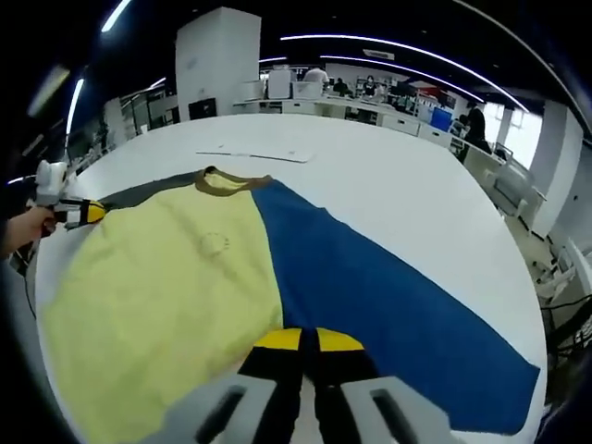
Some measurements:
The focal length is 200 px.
Along the optical axis, point 359,132 is offset behind point 396,191 by 28.7 centimetres.
In camera coordinates, point 408,361 has a depth of 10.2 centimetres.
In this image, the depth of point 456,295 is roughly 14.1 centimetres.
Of the pair point 223,115 and point 316,326, the one farther out is point 223,115.
The camera sees point 349,117 at a depth of 387.4 centimetres.
